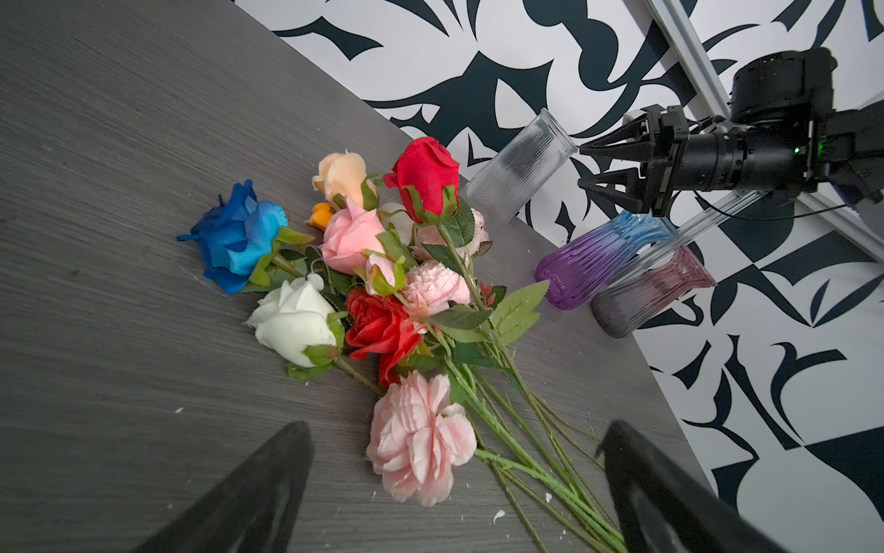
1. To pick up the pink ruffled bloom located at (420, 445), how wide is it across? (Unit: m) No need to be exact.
0.07 meters
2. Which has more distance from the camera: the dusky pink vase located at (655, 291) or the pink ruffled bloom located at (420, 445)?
The dusky pink vase
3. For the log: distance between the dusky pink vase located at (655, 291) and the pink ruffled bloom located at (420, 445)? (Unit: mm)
616 millimeters
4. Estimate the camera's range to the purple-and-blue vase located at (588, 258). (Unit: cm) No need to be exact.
54 centimeters
